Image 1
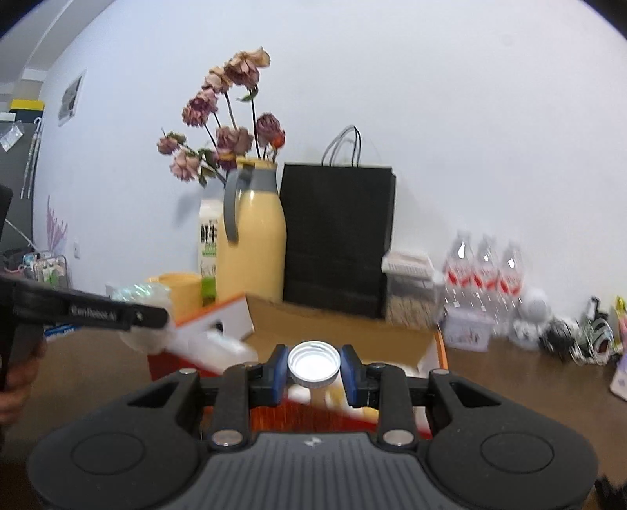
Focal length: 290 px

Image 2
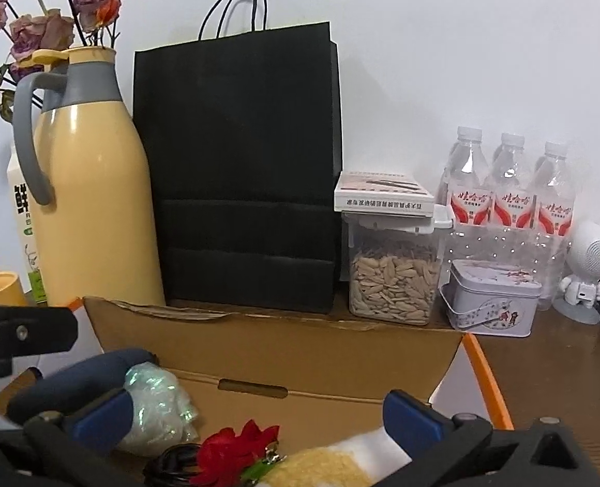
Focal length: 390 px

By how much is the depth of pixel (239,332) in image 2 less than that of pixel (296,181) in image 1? 0.332 m
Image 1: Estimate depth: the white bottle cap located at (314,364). 0.132 m
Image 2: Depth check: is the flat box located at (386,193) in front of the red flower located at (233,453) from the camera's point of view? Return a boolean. false
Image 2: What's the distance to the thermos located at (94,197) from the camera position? 0.322 m
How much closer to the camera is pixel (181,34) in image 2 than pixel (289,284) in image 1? 0.159 m
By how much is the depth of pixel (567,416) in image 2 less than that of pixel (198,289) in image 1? 0.281 m
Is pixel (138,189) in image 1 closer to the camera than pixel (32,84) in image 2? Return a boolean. false
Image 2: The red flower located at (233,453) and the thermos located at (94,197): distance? 0.269 m
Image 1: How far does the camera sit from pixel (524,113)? 0.471 m
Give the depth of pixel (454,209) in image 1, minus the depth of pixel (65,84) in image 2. 0.294 m
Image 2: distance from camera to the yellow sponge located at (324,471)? 0.151 m
